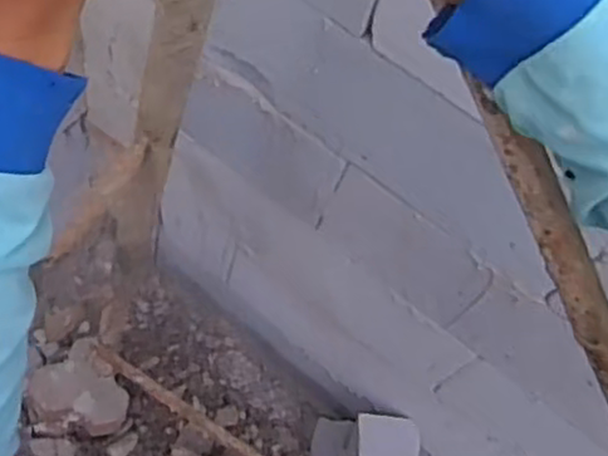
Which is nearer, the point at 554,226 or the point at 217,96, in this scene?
the point at 554,226

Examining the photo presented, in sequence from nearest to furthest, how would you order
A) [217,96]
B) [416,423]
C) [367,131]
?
[367,131], [217,96], [416,423]

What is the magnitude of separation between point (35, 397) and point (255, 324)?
1.575 ft

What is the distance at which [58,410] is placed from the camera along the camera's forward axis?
5.131 ft

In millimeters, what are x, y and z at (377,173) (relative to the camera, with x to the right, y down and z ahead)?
(92, -70, 1080)

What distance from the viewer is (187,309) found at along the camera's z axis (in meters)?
1.83

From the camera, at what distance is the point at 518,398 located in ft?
4.16

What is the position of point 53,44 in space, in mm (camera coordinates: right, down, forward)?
(-91, -66, 283)

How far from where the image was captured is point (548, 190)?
415mm

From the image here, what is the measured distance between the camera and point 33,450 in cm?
154.7

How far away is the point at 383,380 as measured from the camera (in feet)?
4.97

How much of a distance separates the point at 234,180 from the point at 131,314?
1.982 ft

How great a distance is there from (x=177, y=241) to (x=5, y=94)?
54.27 inches

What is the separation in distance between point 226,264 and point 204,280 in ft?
0.52

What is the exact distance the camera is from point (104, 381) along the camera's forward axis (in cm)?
159.4

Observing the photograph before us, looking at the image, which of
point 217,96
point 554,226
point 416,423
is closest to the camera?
point 554,226

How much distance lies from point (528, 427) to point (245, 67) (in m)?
0.71

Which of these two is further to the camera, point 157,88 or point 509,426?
point 509,426

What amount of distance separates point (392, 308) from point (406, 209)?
276 millimetres

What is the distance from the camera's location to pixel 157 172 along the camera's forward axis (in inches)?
31.55

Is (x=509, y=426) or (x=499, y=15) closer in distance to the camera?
(x=499, y=15)

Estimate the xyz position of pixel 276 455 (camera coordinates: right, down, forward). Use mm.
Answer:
(-60, 478, 1687)

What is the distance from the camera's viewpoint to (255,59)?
1.07 metres
